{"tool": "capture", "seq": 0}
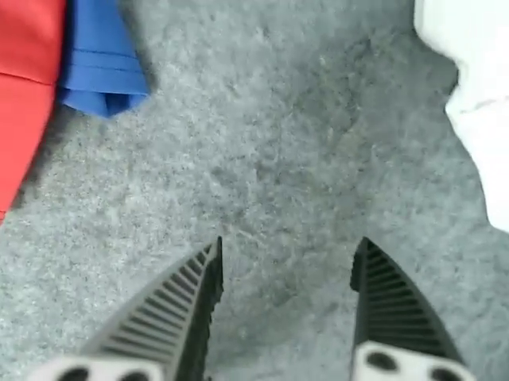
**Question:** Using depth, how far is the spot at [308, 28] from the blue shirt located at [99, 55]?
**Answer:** 0.107 m.

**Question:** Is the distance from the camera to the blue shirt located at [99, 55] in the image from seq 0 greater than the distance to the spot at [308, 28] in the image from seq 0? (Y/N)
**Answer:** N.

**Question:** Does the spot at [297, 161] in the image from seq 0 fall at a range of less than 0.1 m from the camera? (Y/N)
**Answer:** N.

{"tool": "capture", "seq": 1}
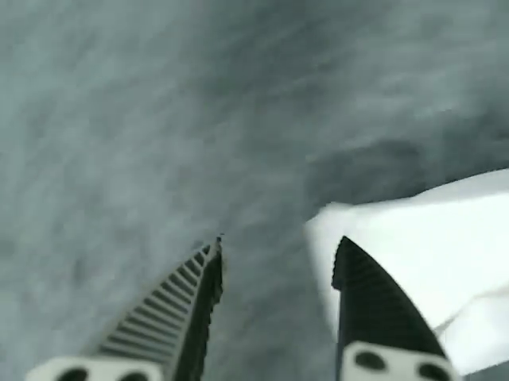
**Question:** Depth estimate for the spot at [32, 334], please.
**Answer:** 0.210 m.

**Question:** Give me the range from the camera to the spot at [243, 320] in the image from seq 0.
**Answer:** 0.252 m.

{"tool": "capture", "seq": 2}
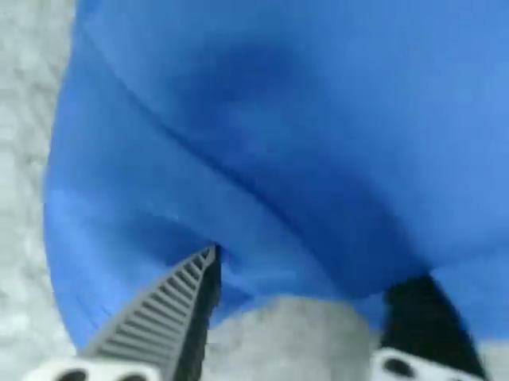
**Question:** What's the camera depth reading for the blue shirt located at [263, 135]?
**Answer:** 0.125 m.

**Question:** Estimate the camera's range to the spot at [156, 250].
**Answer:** 0.135 m.

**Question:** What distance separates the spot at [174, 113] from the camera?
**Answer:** 0.123 m.

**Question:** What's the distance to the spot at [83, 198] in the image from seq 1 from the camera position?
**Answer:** 0.194 m.

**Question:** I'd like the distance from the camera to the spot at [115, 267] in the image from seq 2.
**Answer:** 0.136 m.

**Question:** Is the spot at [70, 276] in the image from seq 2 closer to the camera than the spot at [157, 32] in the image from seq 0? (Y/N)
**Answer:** Y.

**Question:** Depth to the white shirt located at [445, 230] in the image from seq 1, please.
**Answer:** 0.205 m.

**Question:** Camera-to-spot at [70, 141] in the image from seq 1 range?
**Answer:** 0.187 m.

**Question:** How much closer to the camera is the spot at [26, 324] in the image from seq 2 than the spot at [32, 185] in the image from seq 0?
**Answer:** 0.047 m.

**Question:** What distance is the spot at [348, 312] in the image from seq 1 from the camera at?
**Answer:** 0.091 m.

